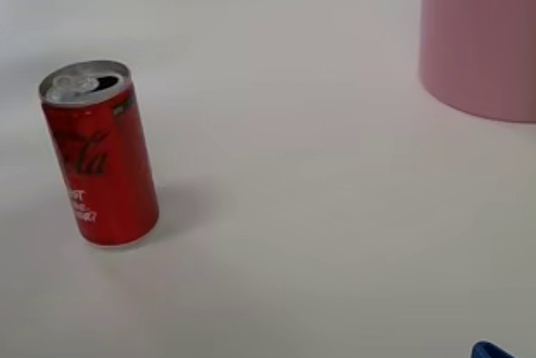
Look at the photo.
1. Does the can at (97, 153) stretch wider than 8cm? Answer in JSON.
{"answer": false}
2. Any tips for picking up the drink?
Grip it gently around the sides and keep it upright, since it's open and may still have liquid in it.
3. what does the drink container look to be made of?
thin metal, likely aluminium
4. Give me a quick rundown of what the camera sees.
A red cola can stands on a plain pale surface at the left. Part of a smooth pink object with a curved base shows at the top right. A bit of something blue pokes in at the bottom right edge.
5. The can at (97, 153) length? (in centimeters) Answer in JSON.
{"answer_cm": 11.1}
